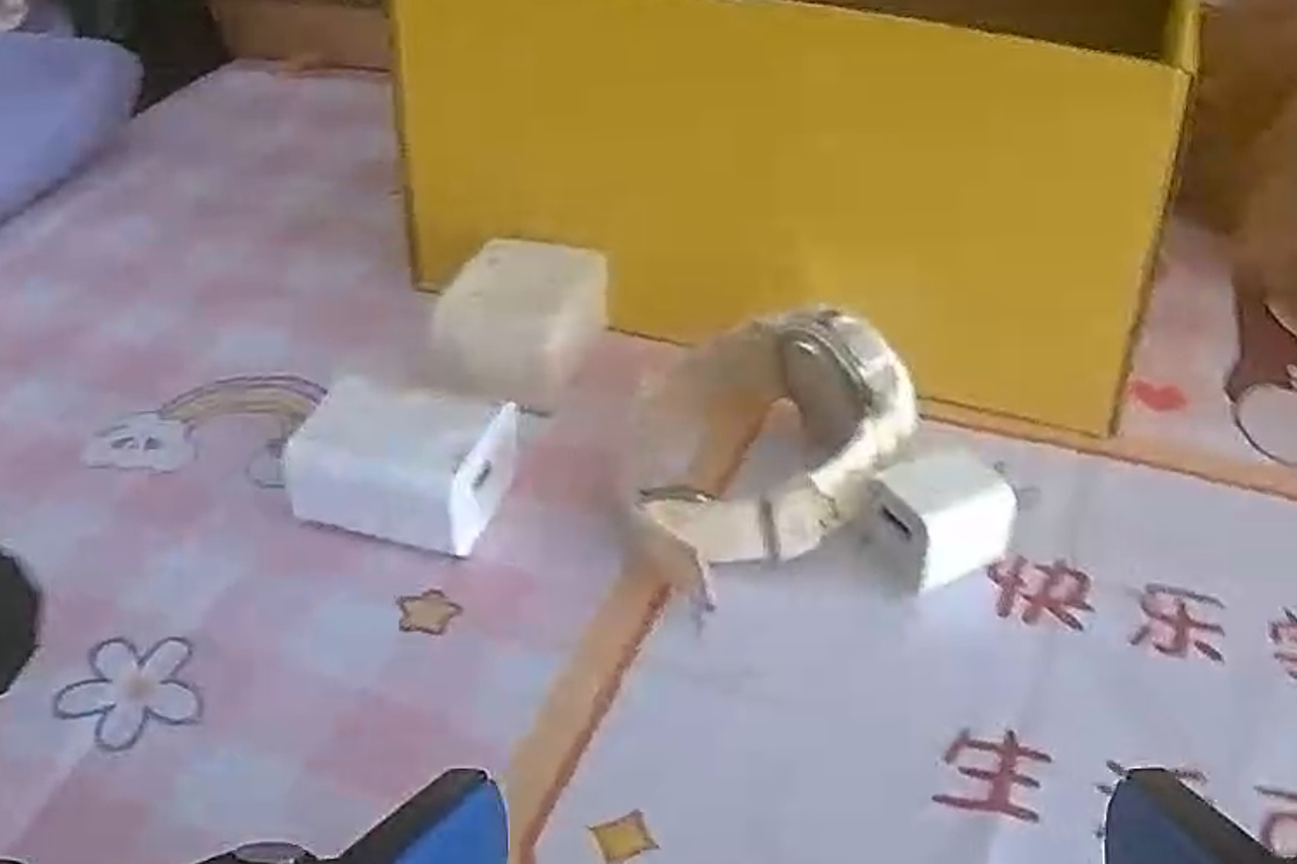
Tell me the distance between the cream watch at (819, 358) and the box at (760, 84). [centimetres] 8.0 centimetres.
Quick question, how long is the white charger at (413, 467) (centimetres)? 6.1 centimetres.
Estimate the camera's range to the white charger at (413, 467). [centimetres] 31.6 centimetres.
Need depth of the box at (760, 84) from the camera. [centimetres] 35.0 centimetres.
